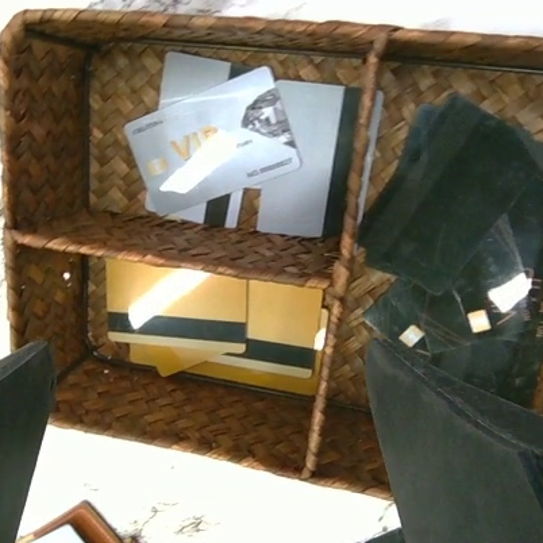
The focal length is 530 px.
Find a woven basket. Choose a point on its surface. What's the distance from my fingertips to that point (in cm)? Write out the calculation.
Where the fingertips would meet: at (207, 351), depth ≈ 14.9 cm
Woven basket: at (80, 72), depth ≈ 27.7 cm
Forward = object depth - fingertip depth = 27.7 - 14.9 = 12.8 cm
Right of the fingertips ≈ -7.2 cm
Down from the fingertips ≈ -12.9 cm
Distance = √(forward² + right² + down²) = √(12.8² + (-7.2)² + (-12.9)²) = 19.5 cm
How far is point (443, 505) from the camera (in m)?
0.093
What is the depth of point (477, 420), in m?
0.084
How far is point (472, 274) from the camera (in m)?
0.268
